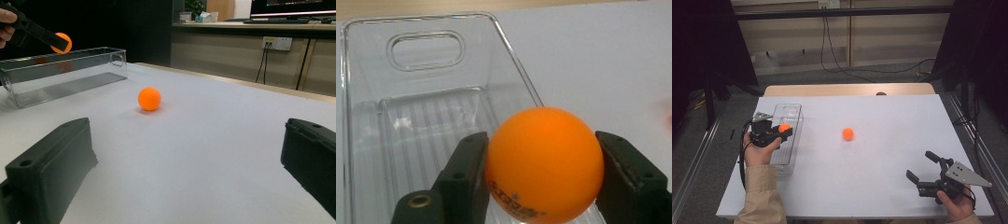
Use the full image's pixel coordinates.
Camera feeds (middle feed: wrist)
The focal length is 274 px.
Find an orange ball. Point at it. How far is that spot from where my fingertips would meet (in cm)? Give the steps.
Where the fingertips would meet: at (538, 155), depth: about 11.4 cm
Orange ball: at (544, 166), depth: about 6.7 cm
Forward = object depth - fingertip depth = 6.7 - 11.4 = -4.7 cm
Right of the fingertips: about -0.2 cm
Down from the fingertips: about 0.0 cm
Distance = sqrt(forward^2 + right^2 + down^2) = sqrt((-4.7)^2 + (-0.2)^2 + 0.0^2) = 4.7 cm
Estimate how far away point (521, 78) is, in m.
0.269
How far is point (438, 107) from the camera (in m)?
0.233
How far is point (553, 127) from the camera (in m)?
0.070
